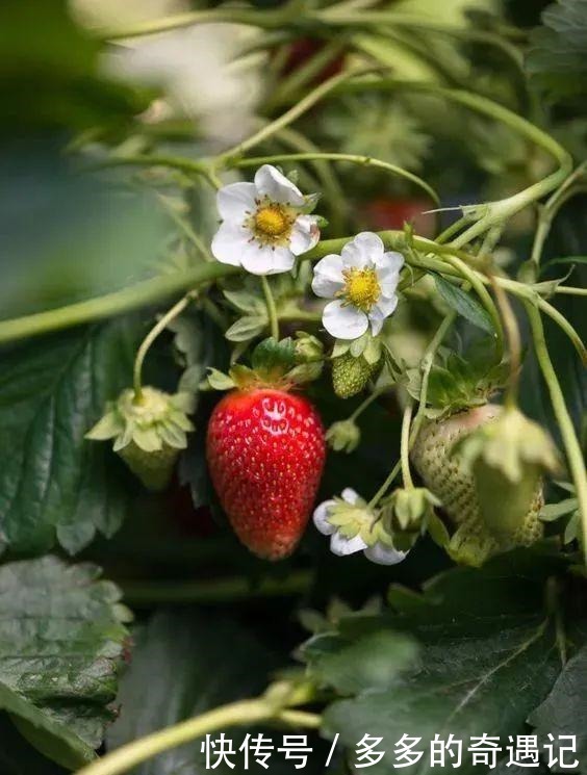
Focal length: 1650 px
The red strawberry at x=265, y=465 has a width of 1.1 inches.
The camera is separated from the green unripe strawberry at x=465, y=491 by 14.9 inches.
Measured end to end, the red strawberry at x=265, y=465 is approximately 1.6 inches.
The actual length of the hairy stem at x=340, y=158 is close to 2.0 inches.
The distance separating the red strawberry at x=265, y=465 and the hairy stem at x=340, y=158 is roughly 3.0 inches.
